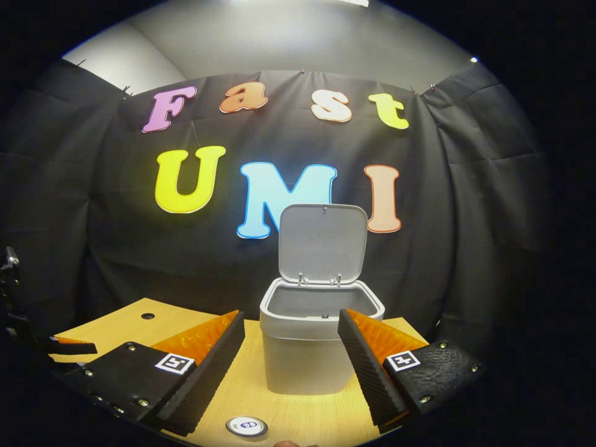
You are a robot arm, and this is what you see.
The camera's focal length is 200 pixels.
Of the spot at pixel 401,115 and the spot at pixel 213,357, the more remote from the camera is the spot at pixel 401,115.
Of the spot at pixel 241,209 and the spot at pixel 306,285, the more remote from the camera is the spot at pixel 241,209.
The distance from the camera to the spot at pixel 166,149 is 0.627 metres.
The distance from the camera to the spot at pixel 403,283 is 0.702 metres.
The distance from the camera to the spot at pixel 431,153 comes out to 0.719 metres.
